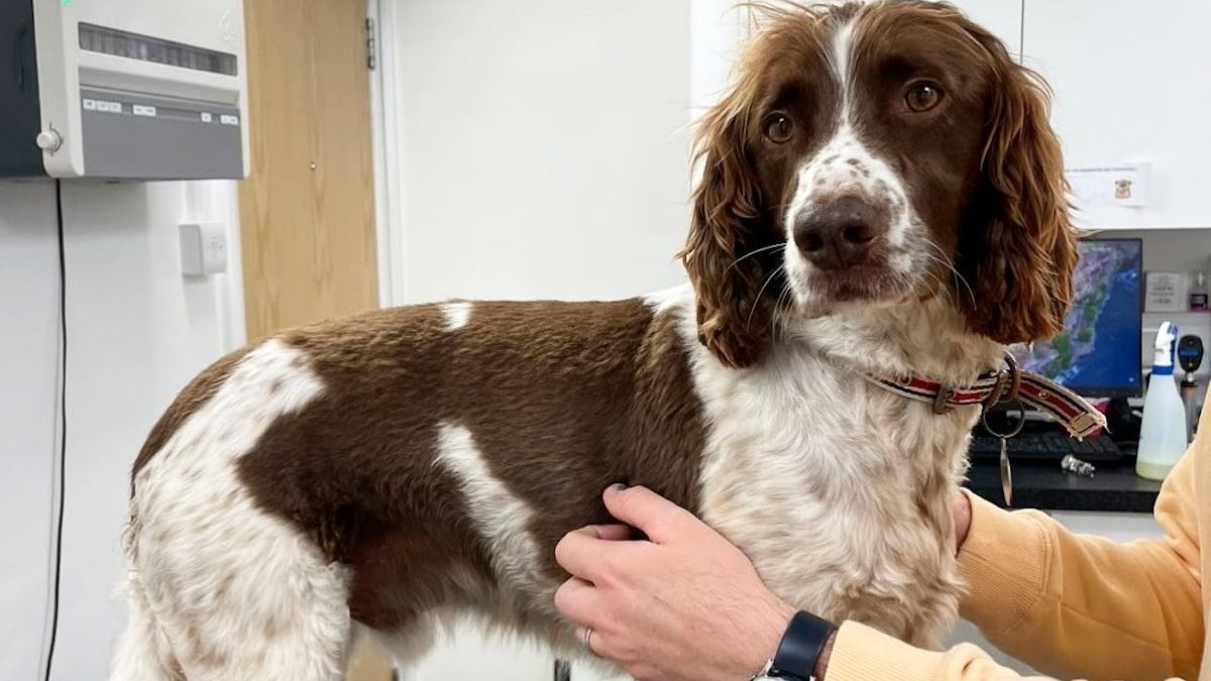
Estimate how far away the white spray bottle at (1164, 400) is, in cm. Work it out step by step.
Opposite edges: (1174, 324), (1154, 481)
Actual span ~ 35.2 cm
Apparent span = sqrt((1174 - 1154)**2 + (481 - 324)**2) = 158 px
Focal length ~ 1150 px
Depth = focal length * actual span / apparent span = 1150 * 35.2 / 158 = 256.2 cm
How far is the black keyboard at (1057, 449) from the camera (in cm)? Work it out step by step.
Opposite edges: (970, 446), (1121, 448)
Actual span ~ 35.8 cm
Apparent span = sqrt((1121 - 970)**2 + (448 - 446)**2) = 151 px
Depth = focal length * actual span / apparent span = 1150 * 35.8 / 151 = 272.6 cm
